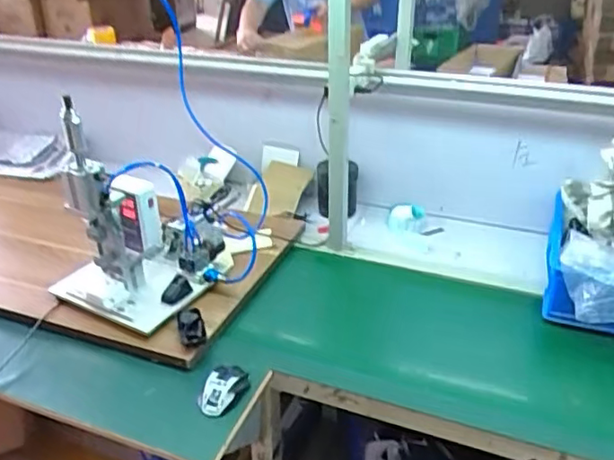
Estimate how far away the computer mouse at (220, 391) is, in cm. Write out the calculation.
Edges: (241, 368), (202, 413)
Physical size ≈ 11.2 cm
Size in the image = sqrt((241 - 202)^2 + (413 - 368)^2) = 60 px
Focal length ≈ 600 px
Distance = focal length * physical size / size in the image = 600 * 11.2 / 60 = 112.0 cm
